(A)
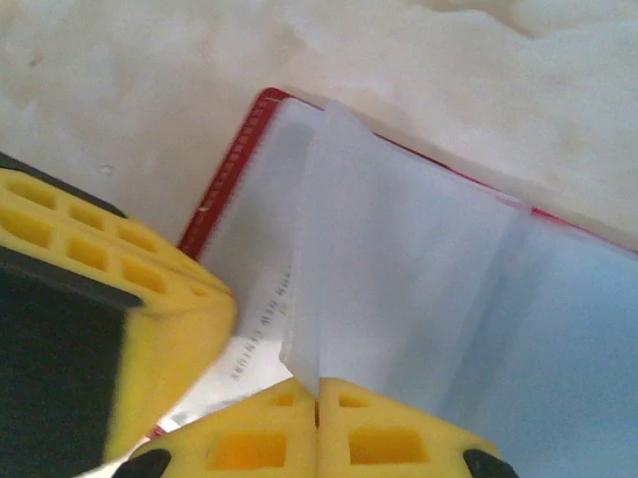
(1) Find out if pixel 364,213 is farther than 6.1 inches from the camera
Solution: no
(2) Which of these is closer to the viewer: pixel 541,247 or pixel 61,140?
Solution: pixel 541,247
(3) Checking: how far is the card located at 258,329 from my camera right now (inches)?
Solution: 4.9
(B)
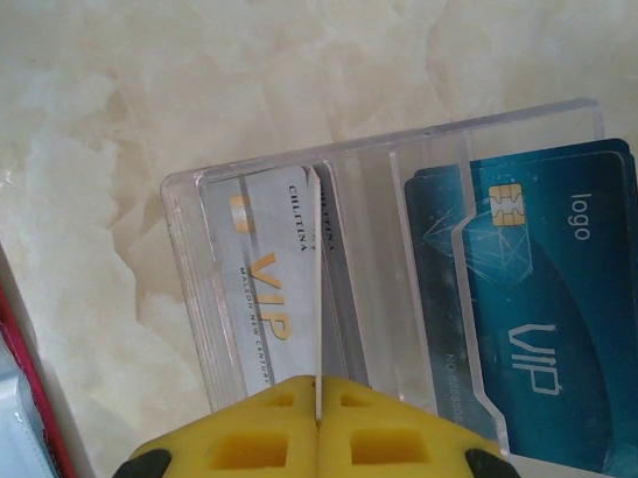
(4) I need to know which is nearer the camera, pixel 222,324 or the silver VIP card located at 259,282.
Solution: silver VIP card located at 259,282
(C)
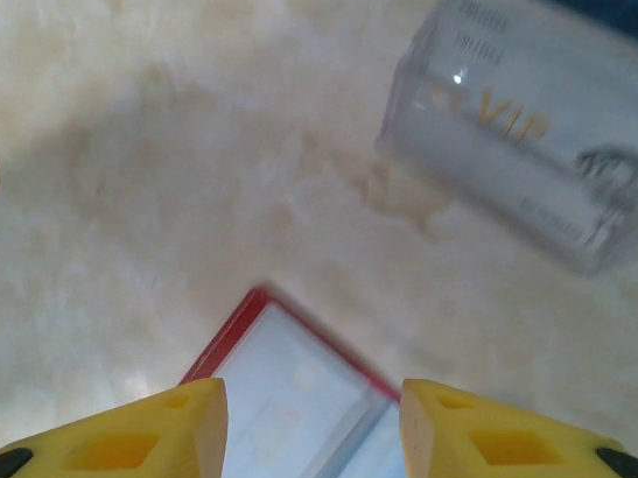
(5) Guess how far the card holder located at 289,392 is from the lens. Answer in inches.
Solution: 7.4
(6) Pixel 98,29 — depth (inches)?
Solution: 10.0
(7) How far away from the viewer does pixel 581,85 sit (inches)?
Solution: 5.9
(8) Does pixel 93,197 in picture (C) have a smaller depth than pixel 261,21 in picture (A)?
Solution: no
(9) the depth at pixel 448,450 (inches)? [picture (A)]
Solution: 2.5
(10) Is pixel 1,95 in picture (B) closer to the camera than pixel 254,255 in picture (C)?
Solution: yes
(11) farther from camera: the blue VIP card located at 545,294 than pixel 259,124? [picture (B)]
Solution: no
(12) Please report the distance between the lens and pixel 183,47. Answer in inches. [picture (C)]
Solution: 9.5
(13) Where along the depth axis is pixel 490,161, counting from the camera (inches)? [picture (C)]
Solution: 7.1
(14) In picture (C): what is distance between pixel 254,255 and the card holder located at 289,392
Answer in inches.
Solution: 2.4
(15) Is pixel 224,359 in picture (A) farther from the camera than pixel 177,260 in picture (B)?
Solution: no
